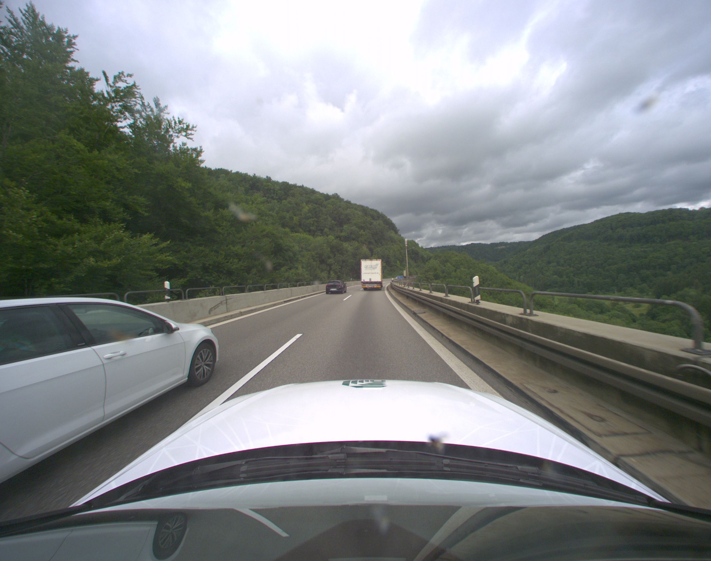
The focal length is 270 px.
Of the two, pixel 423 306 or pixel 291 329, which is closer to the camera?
pixel 291 329

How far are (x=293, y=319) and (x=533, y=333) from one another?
319 inches

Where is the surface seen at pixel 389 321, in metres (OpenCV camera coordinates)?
(1.06, 1.51, 9.52)

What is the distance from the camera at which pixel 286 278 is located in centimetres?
2686

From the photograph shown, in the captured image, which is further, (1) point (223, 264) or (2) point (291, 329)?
(1) point (223, 264)

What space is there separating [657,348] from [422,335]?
4.85 meters

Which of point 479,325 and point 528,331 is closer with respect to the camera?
point 528,331

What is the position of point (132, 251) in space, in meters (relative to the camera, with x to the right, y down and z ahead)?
(-8.58, -1.03, 10.03)

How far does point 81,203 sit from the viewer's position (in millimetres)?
10361

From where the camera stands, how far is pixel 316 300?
1913 cm

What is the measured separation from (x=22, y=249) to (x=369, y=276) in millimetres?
26981

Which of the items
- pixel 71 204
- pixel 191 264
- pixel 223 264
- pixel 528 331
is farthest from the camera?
pixel 223 264

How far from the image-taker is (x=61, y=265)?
8.24 metres

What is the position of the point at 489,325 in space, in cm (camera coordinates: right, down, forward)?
(258, 92, 534)

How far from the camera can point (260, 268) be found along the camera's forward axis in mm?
20804

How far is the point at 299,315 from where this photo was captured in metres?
11.4

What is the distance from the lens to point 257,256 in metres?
22.0

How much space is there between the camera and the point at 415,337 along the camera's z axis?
6834 millimetres

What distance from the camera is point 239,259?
19.8 metres

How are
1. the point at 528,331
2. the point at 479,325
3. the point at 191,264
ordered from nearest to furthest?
the point at 528,331, the point at 479,325, the point at 191,264

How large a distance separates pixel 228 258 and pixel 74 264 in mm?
9280

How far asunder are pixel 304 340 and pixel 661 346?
5.98m

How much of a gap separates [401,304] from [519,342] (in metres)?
11.3
